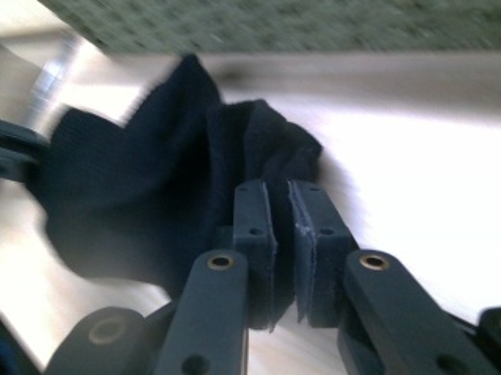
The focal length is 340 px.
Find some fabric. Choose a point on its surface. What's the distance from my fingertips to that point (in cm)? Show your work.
Where the fingertips would meet: pixel (273, 206), depth ≈ 11.2 cm
Fabric: pixel (133, 185), depth ≈ 16.4 cm
Ahead = object depth − fingertip depth = 16.4 − 11.2 = 5.2 cm
Right of the fingertips ≈ -6.3 cm
Down from the fingertips ≈ -0.7 cm
Straight-line distance = √(ahead² + right² + down²) = √(5.2² + (-6.3)² + (-0.7)²) = 8.2 cm
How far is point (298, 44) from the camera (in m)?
0.160
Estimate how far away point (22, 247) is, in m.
0.235
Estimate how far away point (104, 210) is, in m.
0.170
